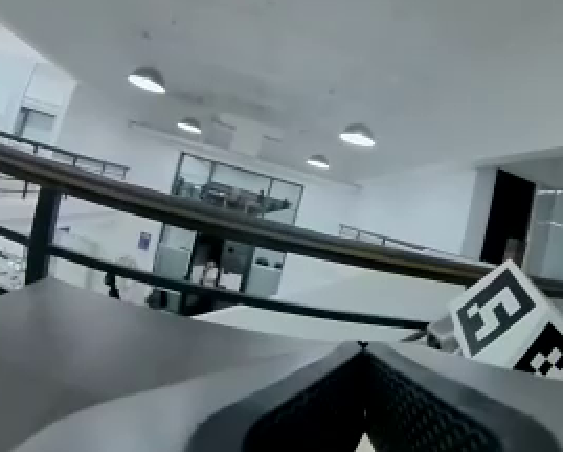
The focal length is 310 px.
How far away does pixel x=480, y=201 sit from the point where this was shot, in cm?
~365.4 centimetres
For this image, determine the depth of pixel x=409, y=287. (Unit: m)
~2.507 metres
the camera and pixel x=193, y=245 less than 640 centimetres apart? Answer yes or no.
no
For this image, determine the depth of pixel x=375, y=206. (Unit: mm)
~6311 millimetres
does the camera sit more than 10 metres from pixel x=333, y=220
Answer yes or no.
no
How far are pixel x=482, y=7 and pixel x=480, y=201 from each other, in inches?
~97.6 inches
